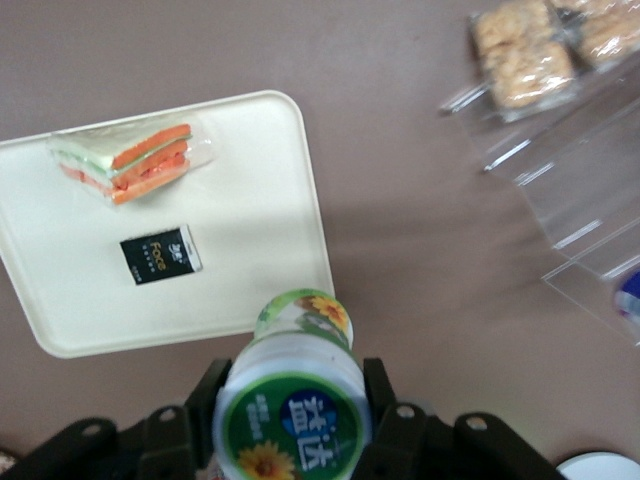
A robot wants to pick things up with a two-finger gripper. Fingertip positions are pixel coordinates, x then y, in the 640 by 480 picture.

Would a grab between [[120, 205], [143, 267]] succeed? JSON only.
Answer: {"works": false, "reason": "finger_hits_object"}

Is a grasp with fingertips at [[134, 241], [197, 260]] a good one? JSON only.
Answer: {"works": false, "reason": "too_narrow"}

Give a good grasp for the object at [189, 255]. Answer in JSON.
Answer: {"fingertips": [[154, 220], [176, 280]]}

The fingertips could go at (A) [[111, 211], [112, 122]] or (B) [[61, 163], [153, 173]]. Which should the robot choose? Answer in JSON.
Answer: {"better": "A", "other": "slips"}

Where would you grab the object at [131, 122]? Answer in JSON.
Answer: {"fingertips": [[98, 124], [105, 209]]}

